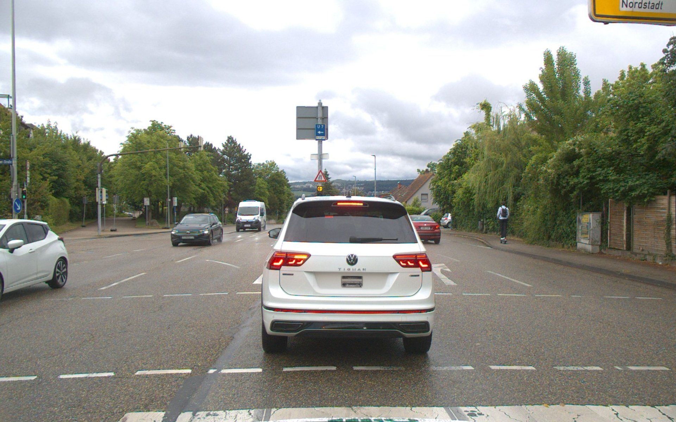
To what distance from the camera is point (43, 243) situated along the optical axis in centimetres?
1141

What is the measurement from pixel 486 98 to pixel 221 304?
114ft

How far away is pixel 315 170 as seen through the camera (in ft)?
116

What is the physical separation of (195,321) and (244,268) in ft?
24.3

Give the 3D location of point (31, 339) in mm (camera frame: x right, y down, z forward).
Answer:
(-3865, 1559, 7032)

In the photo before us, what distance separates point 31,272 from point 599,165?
57.2ft

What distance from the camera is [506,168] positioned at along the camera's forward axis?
32608 mm

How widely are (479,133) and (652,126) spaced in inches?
937

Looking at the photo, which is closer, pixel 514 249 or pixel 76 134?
pixel 514 249

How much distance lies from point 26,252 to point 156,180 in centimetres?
4805

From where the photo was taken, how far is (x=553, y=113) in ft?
77.4

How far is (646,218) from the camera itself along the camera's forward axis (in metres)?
18.0

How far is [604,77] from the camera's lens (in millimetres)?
22348

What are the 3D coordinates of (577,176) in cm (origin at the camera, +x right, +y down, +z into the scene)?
(832, -106, 2020)

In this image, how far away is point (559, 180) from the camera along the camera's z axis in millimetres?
21679

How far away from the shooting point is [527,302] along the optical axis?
389 inches

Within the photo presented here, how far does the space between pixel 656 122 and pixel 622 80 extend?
373 inches

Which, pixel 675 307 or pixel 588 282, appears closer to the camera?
pixel 675 307

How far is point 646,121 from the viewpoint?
1791 cm

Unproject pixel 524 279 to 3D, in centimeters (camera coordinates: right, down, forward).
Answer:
(431, 162, 1351)

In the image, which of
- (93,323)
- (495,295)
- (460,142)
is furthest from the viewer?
(460,142)

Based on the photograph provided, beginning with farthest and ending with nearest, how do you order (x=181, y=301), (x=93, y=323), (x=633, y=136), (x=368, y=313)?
(x=633, y=136) > (x=181, y=301) > (x=93, y=323) > (x=368, y=313)

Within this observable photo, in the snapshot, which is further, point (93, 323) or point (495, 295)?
point (495, 295)
